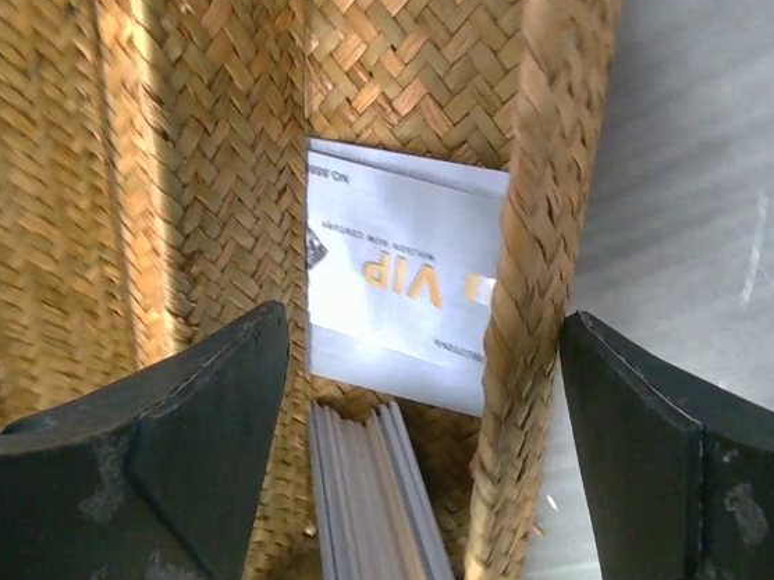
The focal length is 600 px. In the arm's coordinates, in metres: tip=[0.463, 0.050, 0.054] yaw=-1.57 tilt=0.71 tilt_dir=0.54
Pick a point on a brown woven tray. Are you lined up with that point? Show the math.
Brown woven tray: at (105, 177)
Going straight down, the gripper lands at: (464, 284)
Error right in the picture ≈ -0.117 m
Error up in the picture ≈ 0.026 m
Picture right, in the arm's axes = (cos(yaw), sin(yaw)) = (cos(-1.57), sin(-1.57)) = (0.001, -1.000)
Picture up, in the arm's axes = (-sin(yaw), cos(yaw)) = (1.000, 0.001)
Move = error right · picture right + error up · picture up = -0.117 · (0.001, -1.000) + 0.026 · (1.000, 0.001) = (0.026, 0.117) m
Goal = tip + move = (0.463, 0.050) + (0.026, 0.117) = (0.489, 0.167) m
Length of the move = √(0.026² + 0.117²) = 0.120 m
Lined up (within 0.02 m)? 0.120 ≥ 0.02, so no
